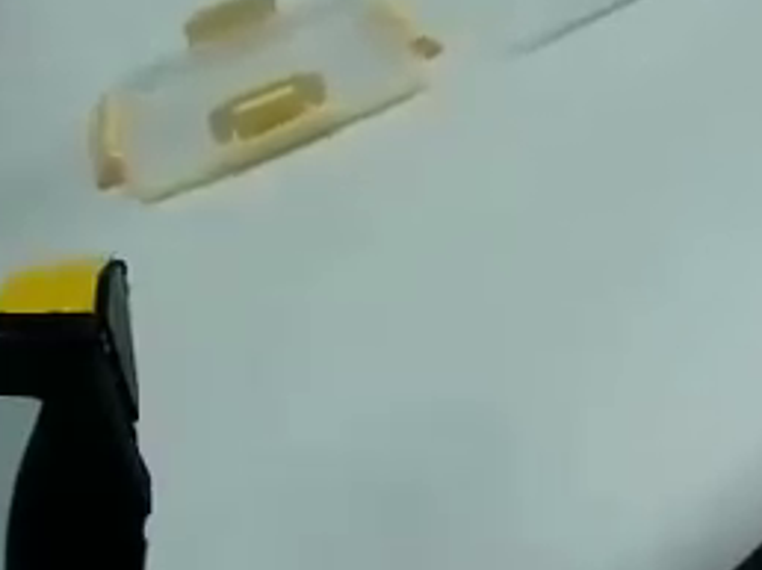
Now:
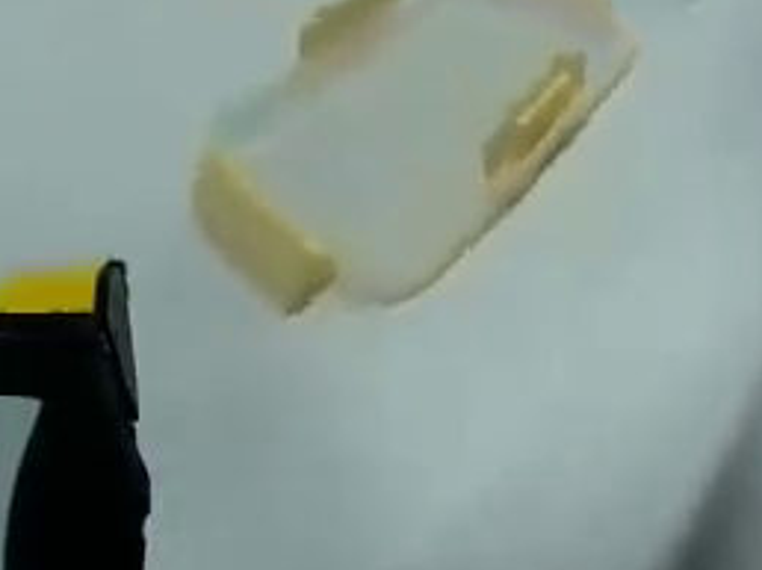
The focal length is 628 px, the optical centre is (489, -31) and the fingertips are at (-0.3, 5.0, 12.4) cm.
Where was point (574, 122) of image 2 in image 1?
[316, 128]
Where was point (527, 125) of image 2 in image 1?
[243, 114]
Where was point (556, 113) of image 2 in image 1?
[286, 115]
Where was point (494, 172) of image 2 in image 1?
[224, 141]
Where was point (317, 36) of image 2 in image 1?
[199, 31]
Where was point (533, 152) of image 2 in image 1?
[260, 136]
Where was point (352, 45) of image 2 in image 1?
[237, 42]
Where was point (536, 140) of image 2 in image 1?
[263, 128]
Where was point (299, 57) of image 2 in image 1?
[189, 43]
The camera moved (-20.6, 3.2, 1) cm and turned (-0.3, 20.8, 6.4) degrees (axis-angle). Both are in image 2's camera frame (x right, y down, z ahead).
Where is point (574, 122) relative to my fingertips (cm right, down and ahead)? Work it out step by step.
In image 1: (316, 128)
Lens distortion: small
With the camera's turn undone = (316, 128) rotated by (0.3, -20.8, -6.4) degrees = (55, 190)
Disparity in x = 55 − 574 = -519 px
Pixels from centre = 55 − 489 = -434 px
Depth = (focal length × move right − pixels from centre × move ahead) / disparity = (628 × (-20.6) − (-434) × 1) / (-519) = (-12936.8 − (-434)) / (-519) = -12502.8 / (-519) = 24.1 cm
Right of the camera = (x − centre x) × depth / focal length = (574 − 489) × 24.1 / 628 = 3.3 cm
Down from the camera = (y − centre y) × depth / focal length = (122 − (-31)) × 24.1 / 628 = 5.9 cm
Offset = (right, down, depth) − fingertips = (3.3, 5.9, 24.1) − (-0.3, 5.0, 12.4) = (3.6, 0.9, 11.7) cm
Would closing now pinch that exact spot? no
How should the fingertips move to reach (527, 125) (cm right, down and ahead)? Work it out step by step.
In image 1: (243, 114)
Lens distortion: significant, but it mostly cancels in the depth
With the camera's turn undone = (243, 114) rotated by (0.3, -20.8, -6.4) degrees = (-54, 194)
Disparity in x = -54 − 527 = -581 px
Pixels from centre = -54 − 489 = -543 px
Depth = (focal length × move right − pixels from centre × move ahead) / disparity = (628 × (-20.6) − (-543) × 1) / (-581) = (-12936.8 − (-543)) / (-581) = -12393.8 / (-581) = 21.3 cm
Right of the camera = (x − centre x) × depth / focal length = (527 − 489) × 21.3 / 628 = 1.3 cm
Down from the camera = (y − centre y) × depth / focal length = (125 − (-31)) × 21.3 / 628 = 5.3 cm
Offset = (right, down, depth) − fingertips = (1.3, 5.3, 21.3) − (-0.3, 5.0, 12.4) = (1.6, 0.3, 8.9) cm
Would closing now pinch that exact spot? no
